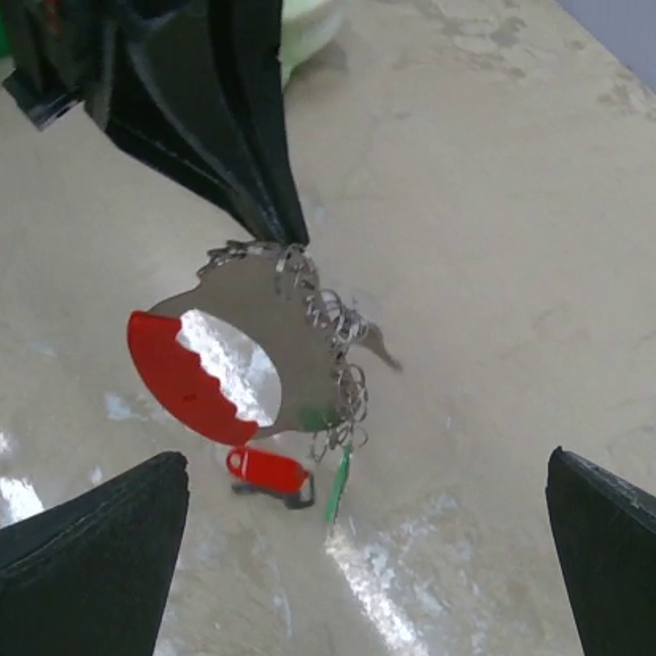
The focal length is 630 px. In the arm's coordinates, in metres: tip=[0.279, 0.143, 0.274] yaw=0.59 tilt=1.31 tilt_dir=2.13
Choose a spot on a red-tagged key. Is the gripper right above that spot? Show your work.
Red-tagged key: at (269, 470)
Spot straight below the gripper: (321, 594)
Gap right in the image ≈ -0.036 m
Gap up in the image ≈ 0.074 m
Image right, in the arm's axes = (cos(yaw), sin(yaw)) = (cos(0.59), sin(0.59)) = (0.831, 0.556)
Image up, in the arm's axes = (-sin(yaw), cos(yaw)) = (-0.556, 0.831)
Move = gap right × image right + gap up × image up = -0.036 × (0.831, 0.556) + 0.074 × (-0.556, 0.831) = (-0.071, 0.041) m
New position = tip + move = (0.279, 0.143) + (-0.071, 0.041) = (0.208, 0.184) m
Distance to move = √((-0.071)² + 0.041²) = 0.082 m
Lined up (within 0.02 m)? 0.082 ≥ 0.02, so no
